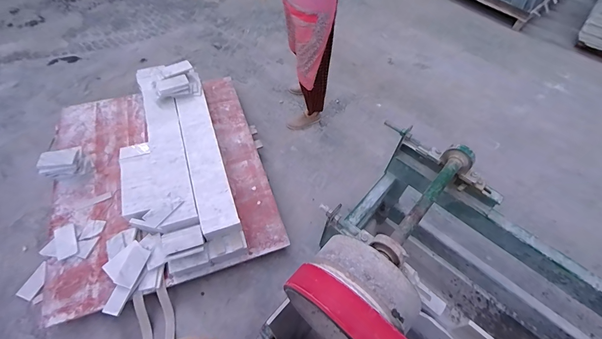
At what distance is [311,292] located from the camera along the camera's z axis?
0.609 m

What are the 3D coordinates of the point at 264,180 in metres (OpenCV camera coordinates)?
(-0.190, 0.057, 1.525)

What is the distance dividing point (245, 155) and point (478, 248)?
1.278 metres

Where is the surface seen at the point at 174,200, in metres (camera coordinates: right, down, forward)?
(-0.530, 0.130, 1.241)

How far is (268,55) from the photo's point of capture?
2277 millimetres

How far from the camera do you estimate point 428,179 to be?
1.095m

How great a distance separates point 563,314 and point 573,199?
620mm

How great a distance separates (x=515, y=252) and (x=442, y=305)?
1.463 ft

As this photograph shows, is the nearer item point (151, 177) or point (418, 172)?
point (418, 172)

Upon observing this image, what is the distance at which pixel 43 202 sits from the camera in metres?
1.480

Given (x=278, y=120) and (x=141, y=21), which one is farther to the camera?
(x=141, y=21)

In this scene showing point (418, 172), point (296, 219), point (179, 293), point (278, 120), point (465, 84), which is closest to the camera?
point (418, 172)

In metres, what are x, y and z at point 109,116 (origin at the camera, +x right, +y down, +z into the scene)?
(-1.095, -0.303, 1.692)

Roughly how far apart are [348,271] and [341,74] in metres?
1.777

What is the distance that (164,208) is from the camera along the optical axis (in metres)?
1.226

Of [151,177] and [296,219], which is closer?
[151,177]

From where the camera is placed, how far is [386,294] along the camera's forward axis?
2.006ft

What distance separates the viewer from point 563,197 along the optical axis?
161.5 cm

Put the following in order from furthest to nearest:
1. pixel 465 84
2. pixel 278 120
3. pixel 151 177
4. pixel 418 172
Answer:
pixel 465 84 → pixel 278 120 → pixel 151 177 → pixel 418 172

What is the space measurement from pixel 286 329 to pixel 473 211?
29.64 inches

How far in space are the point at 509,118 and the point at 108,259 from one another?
7.781ft

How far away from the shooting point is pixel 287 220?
1.514m

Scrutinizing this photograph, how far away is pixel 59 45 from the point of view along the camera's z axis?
215.5 centimetres
